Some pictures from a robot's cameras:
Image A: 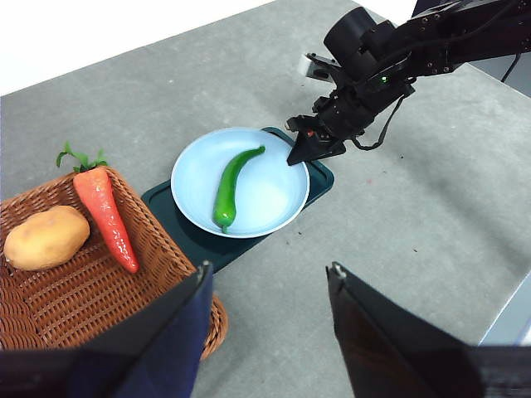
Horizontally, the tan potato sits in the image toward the left.
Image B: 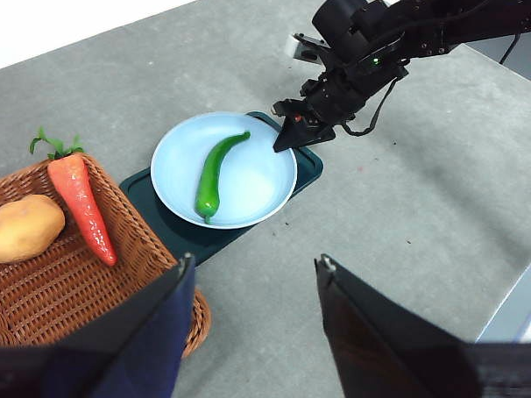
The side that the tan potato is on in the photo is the left.
